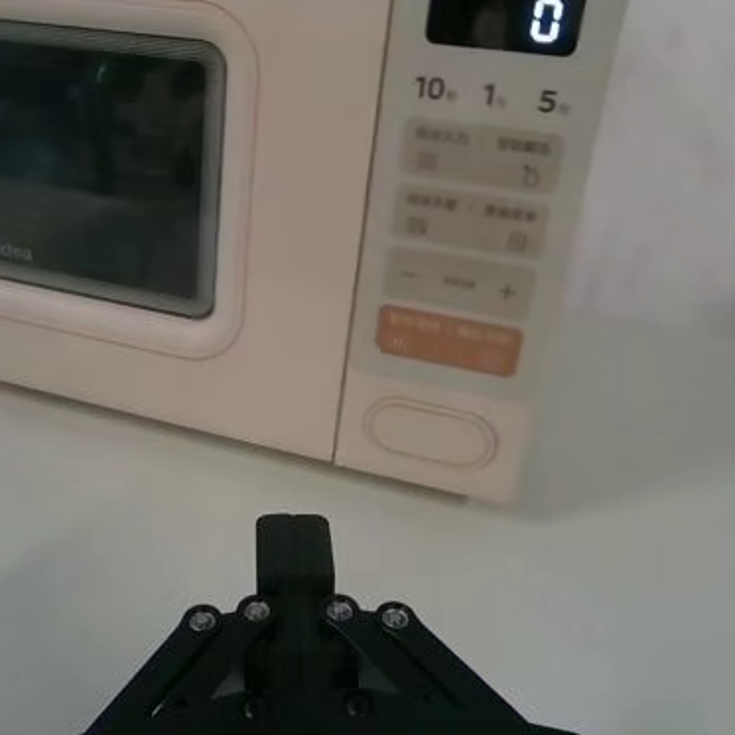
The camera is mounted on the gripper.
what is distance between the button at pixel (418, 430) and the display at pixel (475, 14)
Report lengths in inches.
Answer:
I get 6.9 inches.
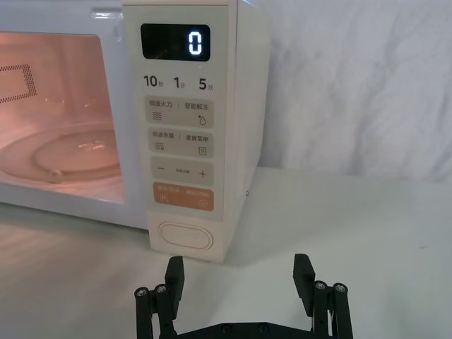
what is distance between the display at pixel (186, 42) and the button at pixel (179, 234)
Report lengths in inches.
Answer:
I get 6.9 inches.
